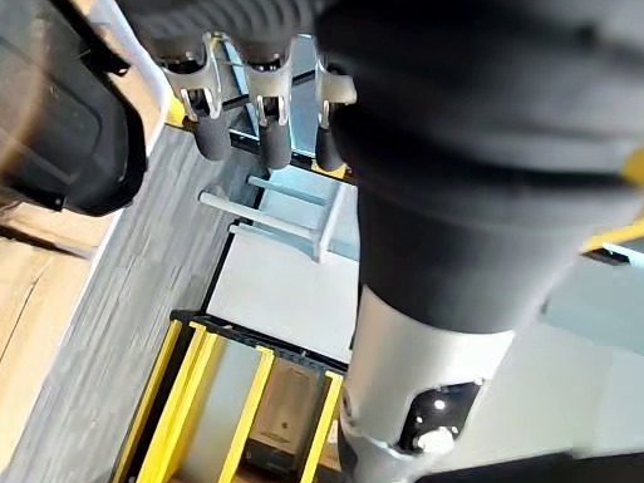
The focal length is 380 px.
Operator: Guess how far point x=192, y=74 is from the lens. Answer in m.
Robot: Around 0.134m
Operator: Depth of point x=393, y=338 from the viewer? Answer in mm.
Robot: Around 80mm
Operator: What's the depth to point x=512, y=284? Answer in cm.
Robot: Around 6.6cm
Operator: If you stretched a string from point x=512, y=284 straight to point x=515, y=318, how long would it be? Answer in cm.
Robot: Around 1.0cm
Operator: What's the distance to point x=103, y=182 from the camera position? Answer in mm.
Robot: Around 421mm
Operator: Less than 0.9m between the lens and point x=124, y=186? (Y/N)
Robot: Y
